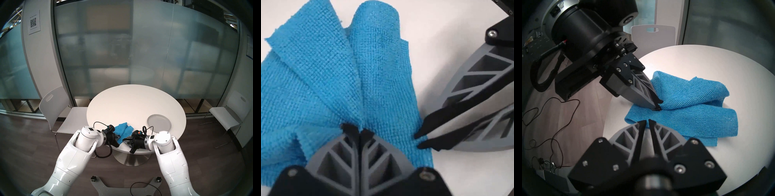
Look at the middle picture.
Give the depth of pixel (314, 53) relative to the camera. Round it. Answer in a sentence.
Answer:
The depth is 12 centimetres.
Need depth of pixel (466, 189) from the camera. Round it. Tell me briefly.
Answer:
Maybe 11 centimetres.
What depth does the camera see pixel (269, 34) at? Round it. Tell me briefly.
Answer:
16 centimetres.
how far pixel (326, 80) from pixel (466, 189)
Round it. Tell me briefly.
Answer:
Estimated: 11 centimetres.
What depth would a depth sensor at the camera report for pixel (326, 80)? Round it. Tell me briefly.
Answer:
Roughly 12 centimetres.
